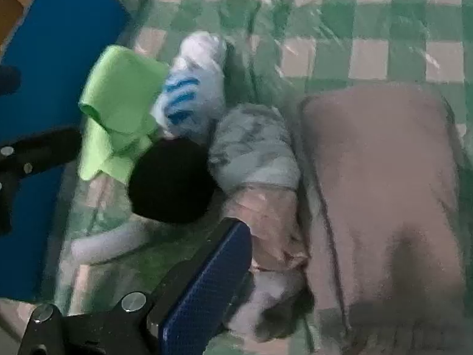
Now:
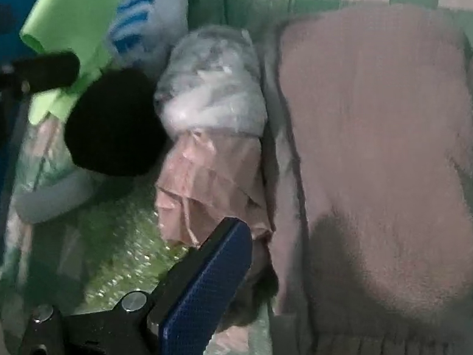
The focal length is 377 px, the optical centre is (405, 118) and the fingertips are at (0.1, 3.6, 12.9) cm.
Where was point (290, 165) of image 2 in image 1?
[320, 209]
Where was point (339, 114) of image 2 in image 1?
[354, 170]
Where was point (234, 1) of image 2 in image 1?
[261, 81]
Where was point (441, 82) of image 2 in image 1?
[430, 140]
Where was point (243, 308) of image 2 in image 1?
[282, 322]
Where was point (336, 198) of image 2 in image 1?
[355, 231]
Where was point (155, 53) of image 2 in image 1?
[202, 125]
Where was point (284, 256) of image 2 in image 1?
[319, 277]
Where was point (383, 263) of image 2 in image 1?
[393, 275]
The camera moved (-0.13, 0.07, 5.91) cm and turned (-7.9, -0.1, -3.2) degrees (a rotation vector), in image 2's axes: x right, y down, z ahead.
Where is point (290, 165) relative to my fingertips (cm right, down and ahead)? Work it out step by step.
In image 1: (320, 209)
Lens distortion: small
Without the rotation = (320, 209) rotated by (7.9, 0.1, 3.2) degrees = (319, 151)
Shift in x = 319 − 290 = 29 px
Pixels from centre = 319 − 405 = -86 px
Depth = (focal length × move right − pixels from centre × move ahead) ÷ shift = (377 × (-0.13) − (-86) × 5.91) ÷ 29 = (-49.01 − (-508.26)) ÷ 29 = 459.25 ÷ 29 = 15.8 cm
Right of the camera ≈ -5.0 cm
Down from the camera ≈ 2.1 cm
From the fingertips = (right, down, depth) − fingertips = (-5.0, 2.1, 15.8) − (0.1, 3.6, 12.9) = (-5.1, -1.5, 2.9) cm
Between the fingers? no
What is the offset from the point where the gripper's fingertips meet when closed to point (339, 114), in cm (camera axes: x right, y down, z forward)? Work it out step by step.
In image 1: (354, 170)
Lens distortion: small
Without the rotation = (354, 170) rotated by (7.9, 0.1, 3.2) degrees = (354, 115)
Shift in x = 354 − 339 = 15 px
Pixels from centre = 354 − 405 = -51 px
Depth = (focal length × move right − pixels from centre × move ahead) ÷ shift = (377 × (-0.13) − (-51) × 5.91) ÷ 15 = (-49.01 − (-301.41)) ÷ 15 = 252.4 ÷ 15 = 16.8 cm
Right of the camera = (x − centre x) × depth ÷ focal length = (339 − 405) × 16.8 ÷ 377 = -2.9 cm
Down from the camera = (y − centre y) × depth ÷ focal length = (114 − 118) × 16.8 ÷ 377 = -0.2 cm
From the fingertips = (right, down, depth) − fingertips = (-2.9, -0.2, 16.8) − (0.1, 3.6, 12.9) = (-3.0, -3.8, 3.9) cm
Between the fingers? no
